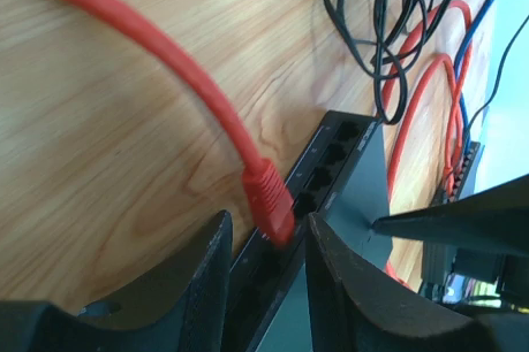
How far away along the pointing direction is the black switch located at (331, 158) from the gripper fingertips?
4.4cm
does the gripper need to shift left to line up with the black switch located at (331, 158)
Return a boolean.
False
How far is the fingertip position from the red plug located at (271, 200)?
0.9cm
